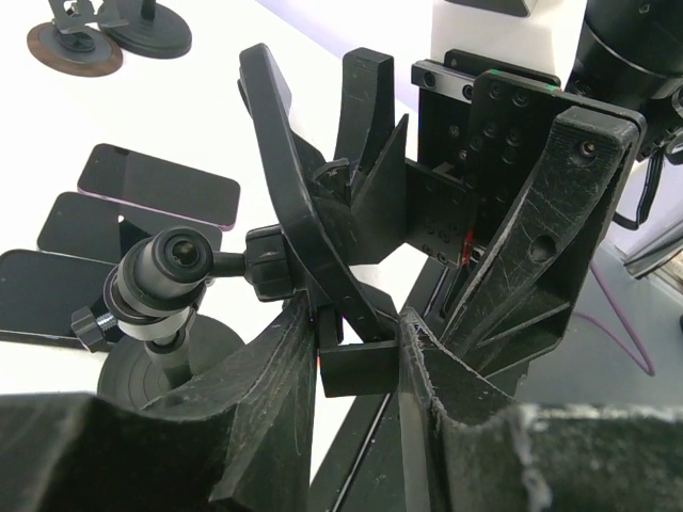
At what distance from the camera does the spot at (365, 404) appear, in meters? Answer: Somewhere near 0.432 meters.
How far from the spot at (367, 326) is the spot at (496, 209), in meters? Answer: roughly 0.087 meters
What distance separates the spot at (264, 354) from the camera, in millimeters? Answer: Looks like 100 millimeters.
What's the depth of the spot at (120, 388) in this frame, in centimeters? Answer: Its depth is about 35.2 centimeters.
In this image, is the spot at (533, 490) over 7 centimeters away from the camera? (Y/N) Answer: N
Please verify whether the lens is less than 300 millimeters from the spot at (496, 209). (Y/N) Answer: Y
